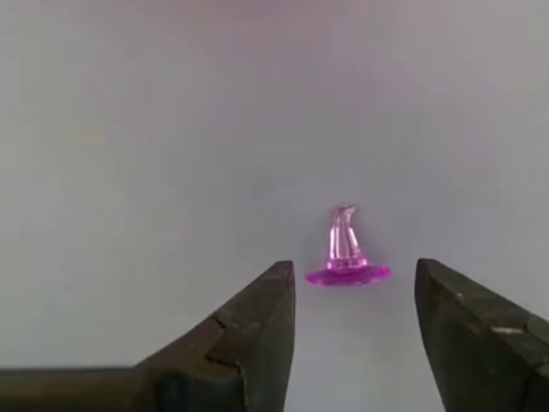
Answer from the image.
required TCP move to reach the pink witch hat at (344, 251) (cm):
left: 0.1, then up: 0.0, then forward: 1.9
